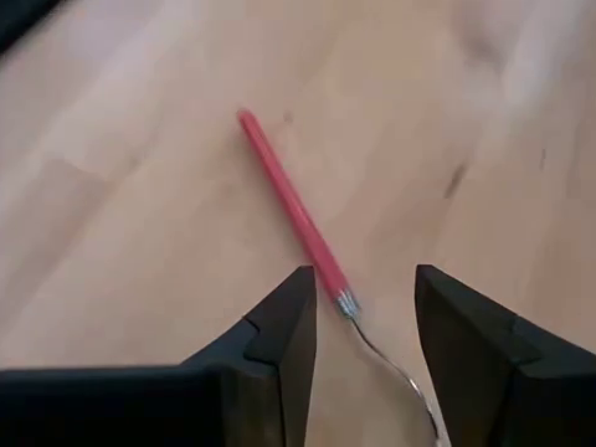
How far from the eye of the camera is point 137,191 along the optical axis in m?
0.187

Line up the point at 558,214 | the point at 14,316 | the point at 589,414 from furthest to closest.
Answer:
the point at 558,214, the point at 14,316, the point at 589,414

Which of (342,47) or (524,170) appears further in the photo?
(342,47)

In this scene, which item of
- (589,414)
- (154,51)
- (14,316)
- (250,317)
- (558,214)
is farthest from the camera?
(154,51)

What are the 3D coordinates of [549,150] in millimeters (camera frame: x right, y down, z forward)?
(132, -38, 202)

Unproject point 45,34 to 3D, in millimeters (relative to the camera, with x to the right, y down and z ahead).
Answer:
(-135, -101, 221)

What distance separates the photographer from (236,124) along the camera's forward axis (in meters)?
0.202

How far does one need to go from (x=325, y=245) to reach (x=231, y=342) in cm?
11.1

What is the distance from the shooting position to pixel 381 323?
0.167 metres

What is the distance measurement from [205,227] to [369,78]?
0.118 meters

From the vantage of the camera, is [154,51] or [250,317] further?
[154,51]

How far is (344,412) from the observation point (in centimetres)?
15.4

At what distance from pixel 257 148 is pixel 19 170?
109 millimetres

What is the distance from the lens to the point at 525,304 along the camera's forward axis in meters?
0.171

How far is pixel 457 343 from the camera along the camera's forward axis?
0.247 feet

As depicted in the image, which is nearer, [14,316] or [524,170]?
[14,316]

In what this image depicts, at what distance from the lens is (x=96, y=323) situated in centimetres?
16.4

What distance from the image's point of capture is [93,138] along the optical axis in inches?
7.75

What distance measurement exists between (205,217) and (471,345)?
0.136 m

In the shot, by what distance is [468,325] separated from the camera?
7.1 cm

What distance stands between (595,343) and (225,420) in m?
0.189

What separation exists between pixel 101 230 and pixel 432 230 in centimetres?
14.8

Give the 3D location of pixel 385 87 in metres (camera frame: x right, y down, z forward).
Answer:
(0.047, -0.073, 0.214)
